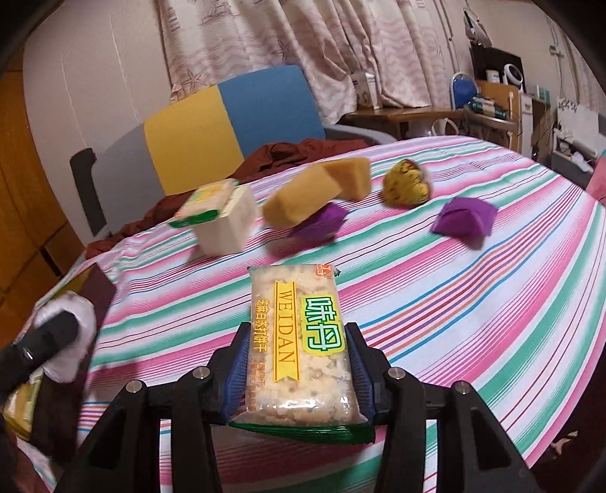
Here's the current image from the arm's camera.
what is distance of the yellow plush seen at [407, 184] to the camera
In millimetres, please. 234 mm.
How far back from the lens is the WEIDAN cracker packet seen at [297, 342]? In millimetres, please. 100 mm.
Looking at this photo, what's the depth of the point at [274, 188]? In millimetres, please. 398 mm.
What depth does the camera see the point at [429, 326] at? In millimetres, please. 127 mm.
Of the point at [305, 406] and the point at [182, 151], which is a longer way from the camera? The point at [182, 151].
